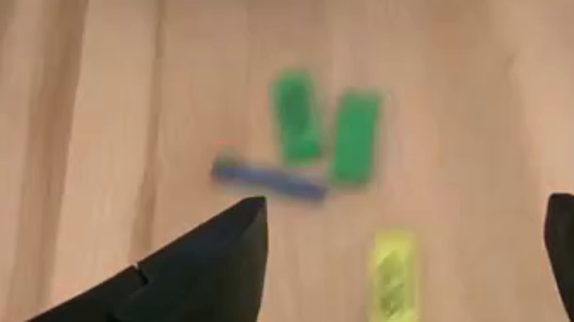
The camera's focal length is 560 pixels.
If I put my fingers on the right side of the yellow eraser at <393, 273>, from the camera's view, are they between the yellow eraser at <393, 273> and the blue pen at <268, 175>?
Answer:
No
Seen from the camera, in which direction would pushing the blue pen at <268, 175> sideways first bring it nearer to the yellow eraser at <393, 273>: left or right?
Answer:
Right
